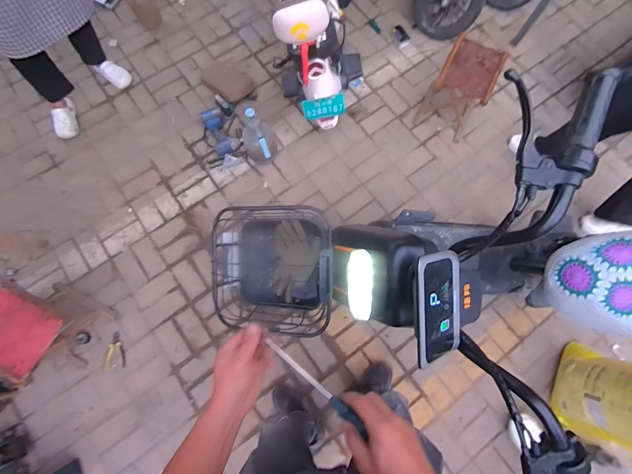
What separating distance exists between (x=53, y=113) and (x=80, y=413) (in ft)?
4.572

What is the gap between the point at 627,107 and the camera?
1133 millimetres

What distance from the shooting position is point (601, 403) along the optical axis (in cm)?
101.6

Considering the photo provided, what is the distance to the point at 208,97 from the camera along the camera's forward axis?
1.594m

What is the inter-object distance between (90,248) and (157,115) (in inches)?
28.96

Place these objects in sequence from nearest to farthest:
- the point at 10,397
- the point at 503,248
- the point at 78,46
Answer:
the point at 503,248
the point at 10,397
the point at 78,46

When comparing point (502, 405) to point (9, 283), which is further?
point (502, 405)

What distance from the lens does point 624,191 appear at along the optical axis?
1149 millimetres

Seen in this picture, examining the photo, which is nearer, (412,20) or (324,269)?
(324,269)

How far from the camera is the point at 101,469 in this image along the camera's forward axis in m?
1.154

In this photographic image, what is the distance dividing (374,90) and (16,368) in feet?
6.139

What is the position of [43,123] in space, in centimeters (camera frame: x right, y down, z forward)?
(-138.5, -57.9, 152.1)

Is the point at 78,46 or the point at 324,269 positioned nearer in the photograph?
the point at 324,269

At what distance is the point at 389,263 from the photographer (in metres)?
0.620

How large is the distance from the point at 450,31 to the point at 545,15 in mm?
597

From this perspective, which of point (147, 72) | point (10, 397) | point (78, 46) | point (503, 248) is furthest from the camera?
point (147, 72)

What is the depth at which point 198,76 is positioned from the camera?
5.264ft

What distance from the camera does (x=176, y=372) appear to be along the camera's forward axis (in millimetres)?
1262

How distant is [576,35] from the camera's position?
160.2 cm

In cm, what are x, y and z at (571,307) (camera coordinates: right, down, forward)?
(112.2, 30.7, 131.2)

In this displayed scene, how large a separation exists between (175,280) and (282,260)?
0.744 m

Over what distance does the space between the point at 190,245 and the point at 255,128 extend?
2.057 feet

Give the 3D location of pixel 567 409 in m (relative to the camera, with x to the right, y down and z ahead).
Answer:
(0.956, 0.654, 1.137)
